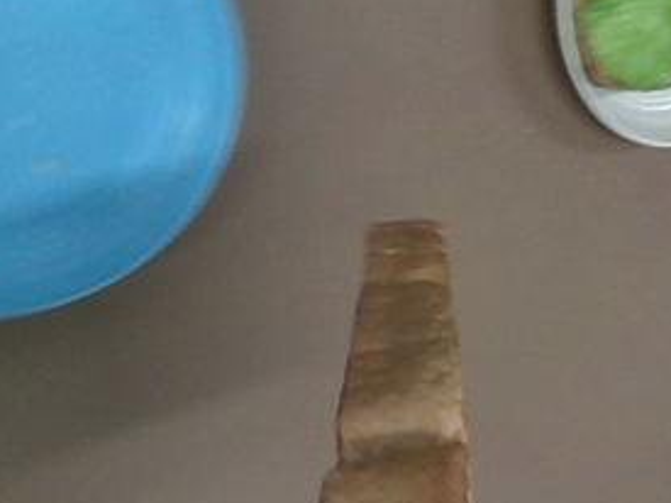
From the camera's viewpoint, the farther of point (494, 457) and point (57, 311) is point (494, 457).
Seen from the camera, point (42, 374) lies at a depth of 18.4 in.
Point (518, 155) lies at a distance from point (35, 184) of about 10.1 in.
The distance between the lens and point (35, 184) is 16.8 in.
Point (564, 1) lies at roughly 19.2 in from the camera.
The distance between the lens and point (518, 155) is 21.1 in.
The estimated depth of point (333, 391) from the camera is 21.4 in.
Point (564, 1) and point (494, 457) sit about 11.7 in from each other.
